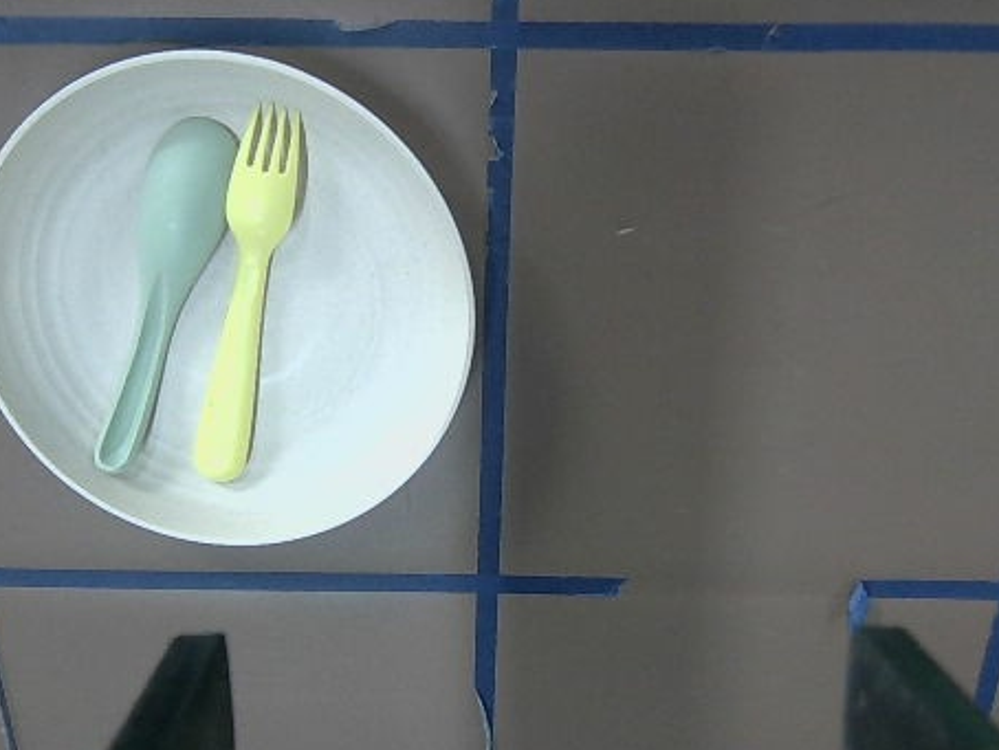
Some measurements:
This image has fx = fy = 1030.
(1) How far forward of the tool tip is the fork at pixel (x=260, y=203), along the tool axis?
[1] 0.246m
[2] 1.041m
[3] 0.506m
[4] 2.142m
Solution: [1]
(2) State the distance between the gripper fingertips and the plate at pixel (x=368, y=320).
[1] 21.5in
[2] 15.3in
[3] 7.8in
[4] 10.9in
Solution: [4]
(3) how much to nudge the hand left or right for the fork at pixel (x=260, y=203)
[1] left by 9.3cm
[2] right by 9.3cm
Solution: [1]
